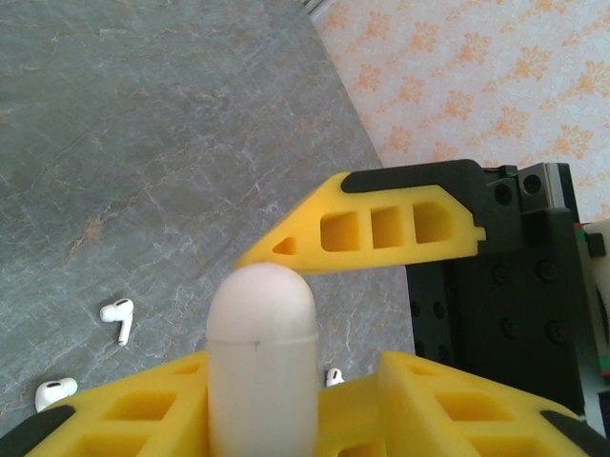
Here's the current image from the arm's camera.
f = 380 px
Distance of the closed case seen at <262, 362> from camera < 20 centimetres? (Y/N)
Y

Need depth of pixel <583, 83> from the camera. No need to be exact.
It's about 57 centimetres away.

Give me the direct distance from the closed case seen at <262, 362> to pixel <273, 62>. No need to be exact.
About 58 centimetres, straight-line.

